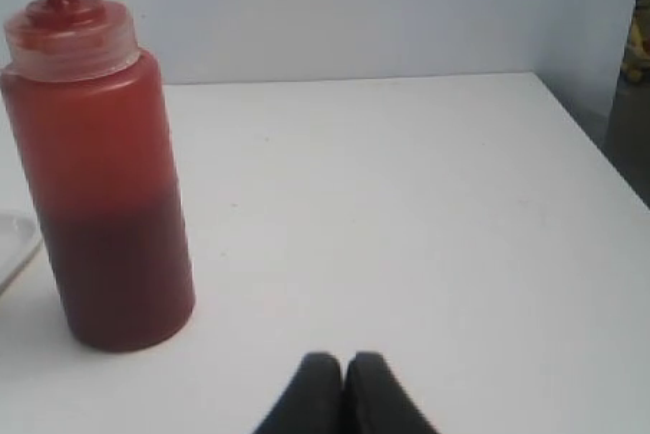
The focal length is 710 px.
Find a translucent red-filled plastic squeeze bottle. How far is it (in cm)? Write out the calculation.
Position in the image: (82, 92)
Endpoints: (22, 158), (165, 117)
Span in the image = √((165 − 22)² + (158 − 117)²) = 149 px
True span ≈ 6.6 cm
Depth = focal length × true span ÷ span in the image = 710 × 6.6 ÷ 149 = 31.4 cm
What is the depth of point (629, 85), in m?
2.795
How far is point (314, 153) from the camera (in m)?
0.568
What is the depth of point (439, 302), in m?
0.409
